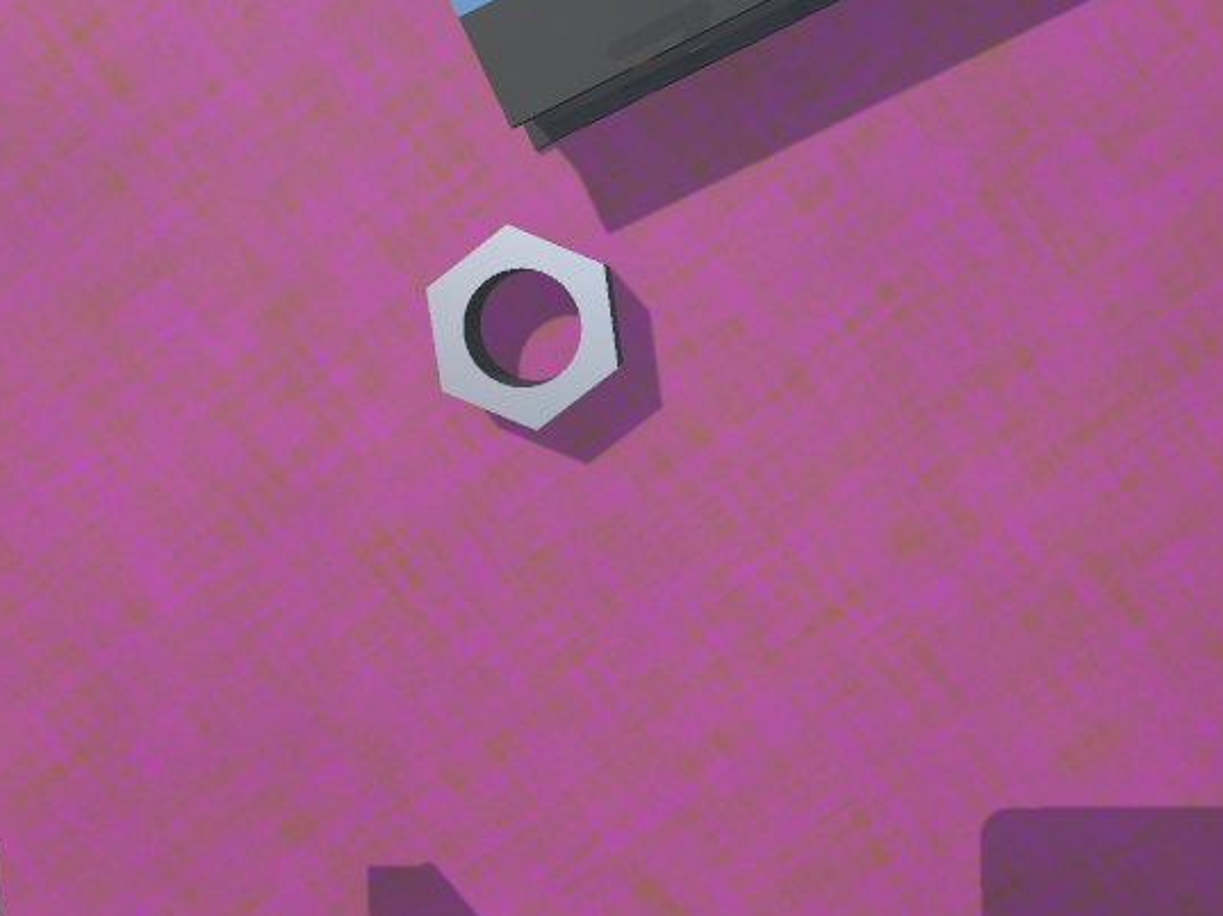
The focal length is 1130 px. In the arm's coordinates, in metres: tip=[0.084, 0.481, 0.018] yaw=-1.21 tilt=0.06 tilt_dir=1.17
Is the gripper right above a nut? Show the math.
Nut: pixel (470, 349)
Where the gripper would land: (656, 669)
Offset right in the picture ≈ -0.020 m
Offset up in the picture ≈ 0.040 m
Picture right, in the arm's axes = (cos(yaw), sin(yaw)) = (cos(-1.21), sin(-1.21)) = (0.353, -0.936)
Picture up, in the arm's axes = (-sin(yaw), cos(yaw)) = (0.936, 0.353)
Move = offset right × picture right + offset up × picture up = -0.020 × (0.353, -0.936) + 0.040 × (0.936, 0.353) = (0.030, 0.033) m
New position = tip + move = (0.084, 0.481) + (0.030, 0.033) = (0.114, 0.514) m
Length of the move = √(0.030² + 0.033²) = 0.045 m
Lined up (within 0.02 m)? 0.045 ≥ 0.02, so no
